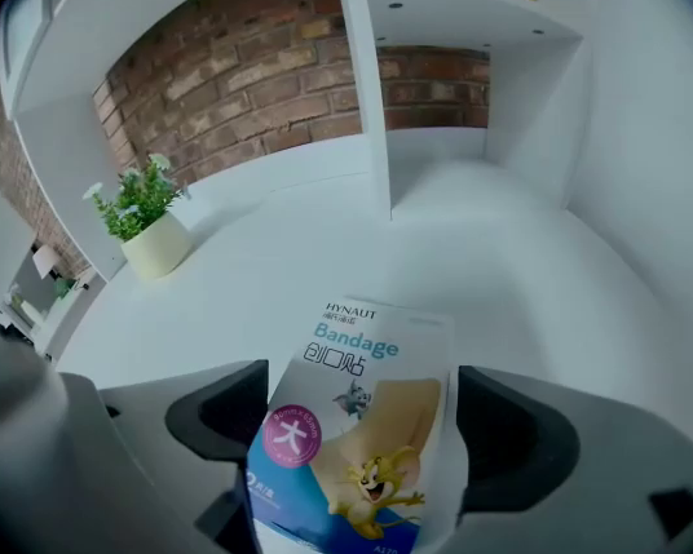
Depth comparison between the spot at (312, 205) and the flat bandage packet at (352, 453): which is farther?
Between the spot at (312, 205) and the flat bandage packet at (352, 453), the one lying at greater depth is the spot at (312, 205).
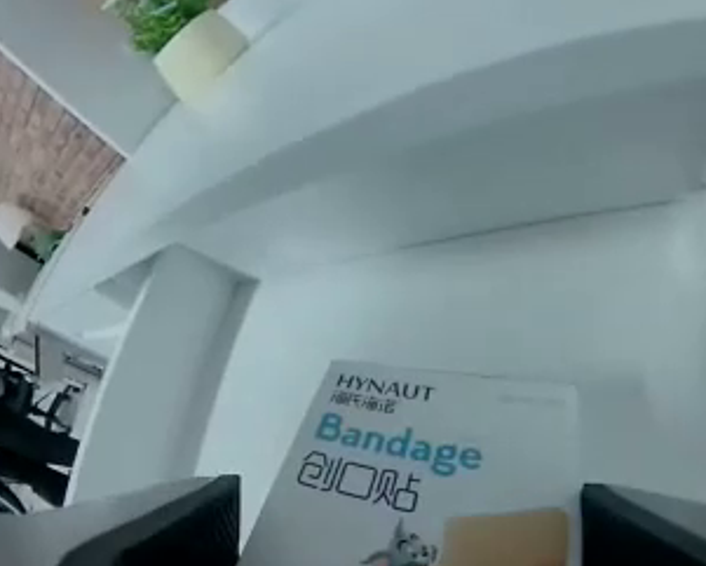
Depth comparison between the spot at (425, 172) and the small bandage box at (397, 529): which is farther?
Between the spot at (425, 172) and the small bandage box at (397, 529), the one lying at greater depth is the spot at (425, 172).
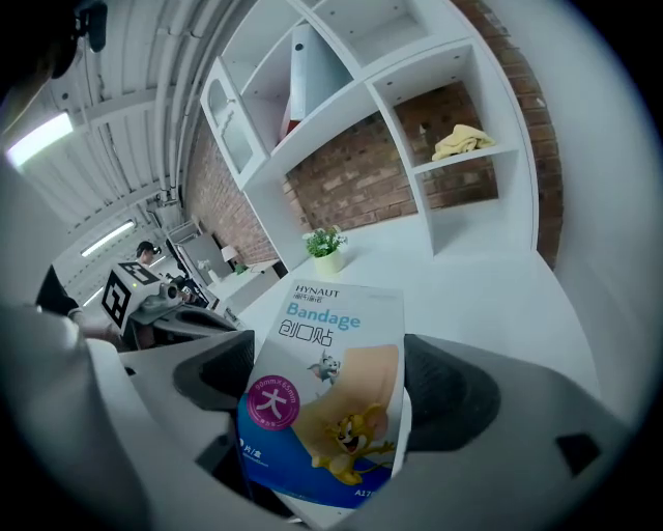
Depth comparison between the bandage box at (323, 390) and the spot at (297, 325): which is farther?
Between the bandage box at (323, 390) and the spot at (297, 325), the one lying at greater depth is the spot at (297, 325).
